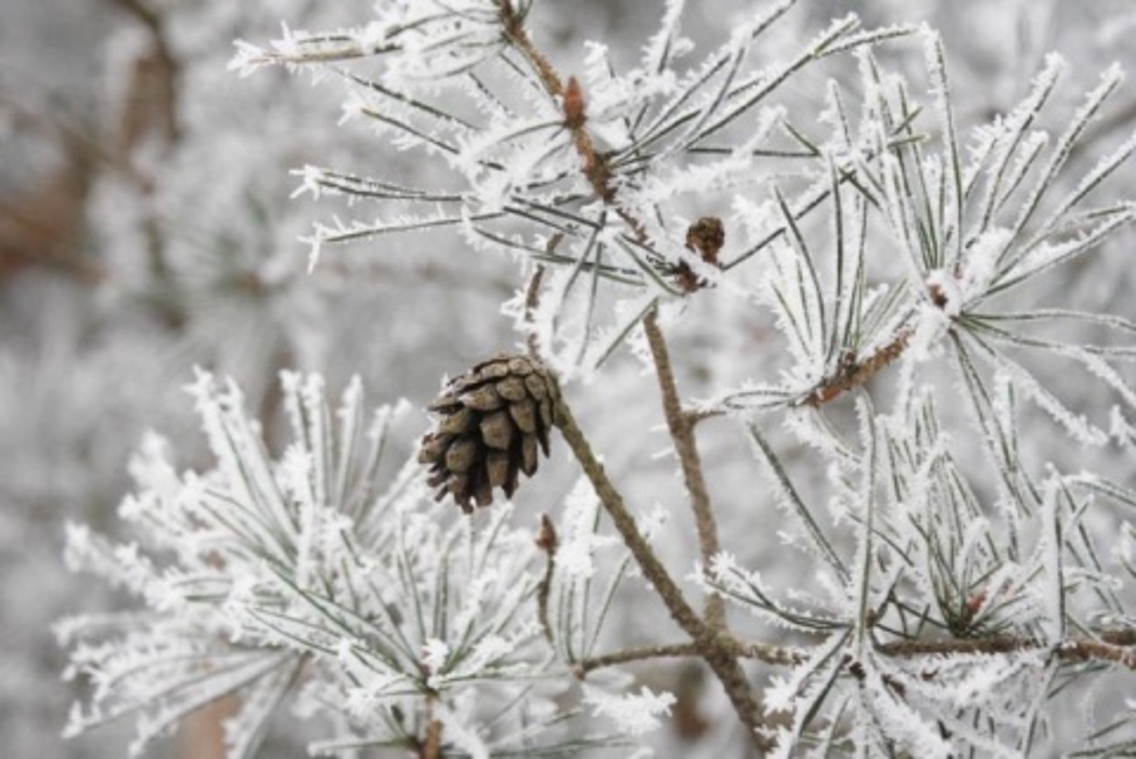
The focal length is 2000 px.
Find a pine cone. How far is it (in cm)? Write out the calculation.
Location: (488, 429)
Edge pixels: (439, 500), (536, 360)
Apparent size = √((536 − 439)² + (500 − 360)²) = 170 px
Actual size ≈ 4.1 cm
Distance = focal length × actual size ÷ apparent size = 2000 × 4.1 ÷ 170 = 48.2 cm
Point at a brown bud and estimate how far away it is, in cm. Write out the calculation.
Location: (704, 247)
Edge pixels: (687, 292), (715, 216)
Apparent size = √((715 − 687)² + (292 − 216)²) = 81 px
Actual size ≈ 2.0 cm
Distance = focal length × actual size ÷ apparent size = 2000 × 2.0 ÷ 81 = 49.4 cm
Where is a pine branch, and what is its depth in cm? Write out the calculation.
Location: (661, 578)
Edge pixels: (557, 407), (765, 748)
Apparent size = √((765 − 557)² + (748 − 407)²) = 399 px
Actual size ≈ 10.5 cm
Distance = focal length × actual size ÷ apparent size = 2000 × 10.5 ÷ 399 = 52.6 cm
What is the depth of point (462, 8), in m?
0.460
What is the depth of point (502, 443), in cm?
48.1
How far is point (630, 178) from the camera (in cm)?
47.8
